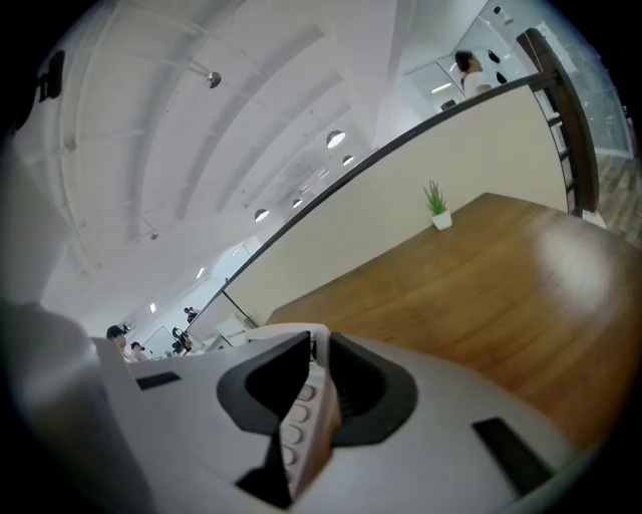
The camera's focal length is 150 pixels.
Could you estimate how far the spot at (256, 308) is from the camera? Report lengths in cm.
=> 78.3 cm
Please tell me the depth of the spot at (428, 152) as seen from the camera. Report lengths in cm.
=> 32.2 cm
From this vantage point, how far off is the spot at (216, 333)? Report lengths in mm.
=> 1144 mm
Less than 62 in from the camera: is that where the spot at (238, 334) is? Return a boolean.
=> true
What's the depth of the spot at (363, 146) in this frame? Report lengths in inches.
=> 164.7 in
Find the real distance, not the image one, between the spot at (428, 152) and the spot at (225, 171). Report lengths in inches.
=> 178.1 in
